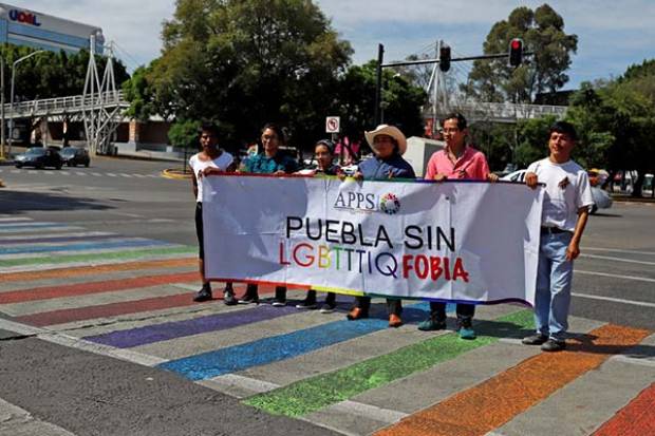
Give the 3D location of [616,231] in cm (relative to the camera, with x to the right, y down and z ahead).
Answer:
(807, 38, 2081)

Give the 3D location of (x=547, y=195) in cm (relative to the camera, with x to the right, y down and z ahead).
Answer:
(181, -18, 612)

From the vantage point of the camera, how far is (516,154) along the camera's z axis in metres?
74.1

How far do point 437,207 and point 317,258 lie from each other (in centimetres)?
136

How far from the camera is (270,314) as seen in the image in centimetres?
734

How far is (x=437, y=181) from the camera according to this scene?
6.54 meters

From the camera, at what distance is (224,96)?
1826 inches

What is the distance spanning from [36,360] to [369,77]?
2026 inches

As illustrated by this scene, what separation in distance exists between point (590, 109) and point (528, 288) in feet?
154

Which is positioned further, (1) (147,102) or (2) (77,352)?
(1) (147,102)

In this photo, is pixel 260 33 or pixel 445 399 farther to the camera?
pixel 260 33

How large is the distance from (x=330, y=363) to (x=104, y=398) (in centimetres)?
172

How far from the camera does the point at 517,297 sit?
6328mm

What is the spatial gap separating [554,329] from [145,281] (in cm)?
496

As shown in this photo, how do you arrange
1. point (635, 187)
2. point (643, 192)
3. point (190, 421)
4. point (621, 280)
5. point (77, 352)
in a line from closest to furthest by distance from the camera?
point (190, 421)
point (77, 352)
point (621, 280)
point (635, 187)
point (643, 192)

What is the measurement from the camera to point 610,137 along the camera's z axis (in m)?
47.4

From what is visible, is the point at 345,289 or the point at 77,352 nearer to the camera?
the point at 77,352

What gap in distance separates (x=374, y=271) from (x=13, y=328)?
10.5ft

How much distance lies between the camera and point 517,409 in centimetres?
473

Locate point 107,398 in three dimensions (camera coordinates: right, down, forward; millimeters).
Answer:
(-1386, 1137, 4688)

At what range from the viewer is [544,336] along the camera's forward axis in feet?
20.9

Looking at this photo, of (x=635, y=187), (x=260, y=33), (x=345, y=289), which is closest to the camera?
(x=345, y=289)

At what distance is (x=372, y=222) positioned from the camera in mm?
6953
